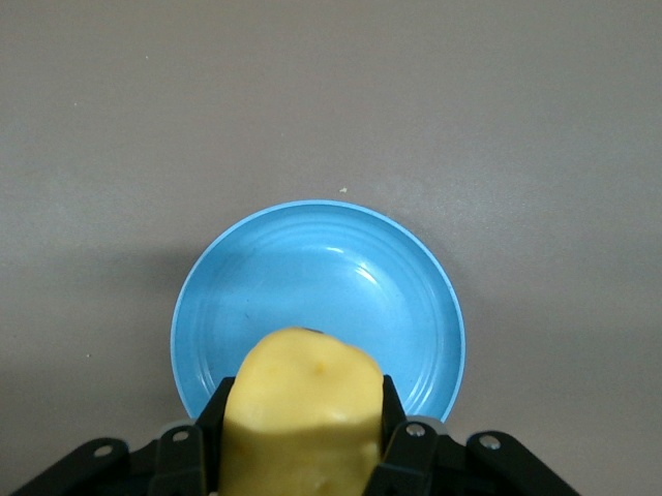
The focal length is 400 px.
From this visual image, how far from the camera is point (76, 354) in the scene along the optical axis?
30.0cm

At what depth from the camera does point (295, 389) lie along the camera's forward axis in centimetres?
13.6

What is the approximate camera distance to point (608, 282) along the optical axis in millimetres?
281

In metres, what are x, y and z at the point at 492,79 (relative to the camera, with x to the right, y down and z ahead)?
(0.113, -0.121, 0.282)

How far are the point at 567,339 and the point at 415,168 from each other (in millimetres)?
163

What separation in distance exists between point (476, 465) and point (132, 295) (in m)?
0.270

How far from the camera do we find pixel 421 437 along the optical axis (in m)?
0.111

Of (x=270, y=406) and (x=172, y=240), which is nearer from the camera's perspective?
(x=270, y=406)

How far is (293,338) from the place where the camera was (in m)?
0.152

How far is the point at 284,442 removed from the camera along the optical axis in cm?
12.8

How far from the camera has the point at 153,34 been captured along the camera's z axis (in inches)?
11.51

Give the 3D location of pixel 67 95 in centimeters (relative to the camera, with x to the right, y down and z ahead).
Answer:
(-19.8, -11.5, 29.6)

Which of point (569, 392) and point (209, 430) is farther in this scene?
point (569, 392)

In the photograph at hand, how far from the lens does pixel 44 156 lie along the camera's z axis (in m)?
0.298

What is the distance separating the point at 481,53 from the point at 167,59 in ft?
0.747

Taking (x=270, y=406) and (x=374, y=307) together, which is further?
(x=374, y=307)

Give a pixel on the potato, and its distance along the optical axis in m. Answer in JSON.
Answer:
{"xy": [304, 414], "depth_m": 0.131}

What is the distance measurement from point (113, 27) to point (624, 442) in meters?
0.478
